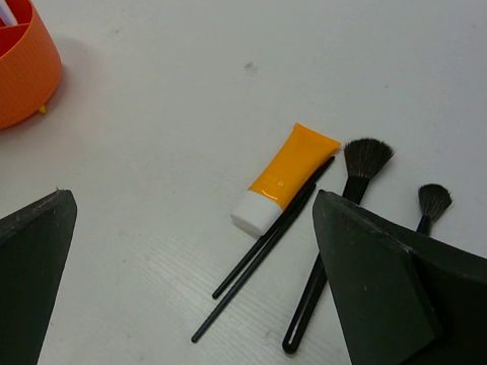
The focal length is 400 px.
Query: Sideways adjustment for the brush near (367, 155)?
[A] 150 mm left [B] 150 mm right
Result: [B]
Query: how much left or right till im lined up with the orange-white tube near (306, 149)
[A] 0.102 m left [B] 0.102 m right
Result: [B]
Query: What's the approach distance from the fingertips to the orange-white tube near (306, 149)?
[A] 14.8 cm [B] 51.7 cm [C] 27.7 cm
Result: [A]
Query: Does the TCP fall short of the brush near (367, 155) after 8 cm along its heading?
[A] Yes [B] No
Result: [A]
